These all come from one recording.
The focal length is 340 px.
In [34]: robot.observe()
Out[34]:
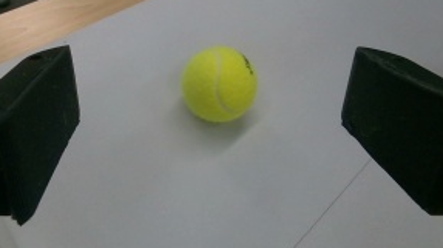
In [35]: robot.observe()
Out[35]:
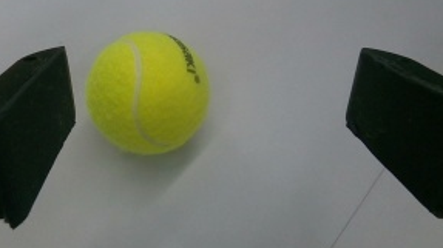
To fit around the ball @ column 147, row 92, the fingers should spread 60 mm.
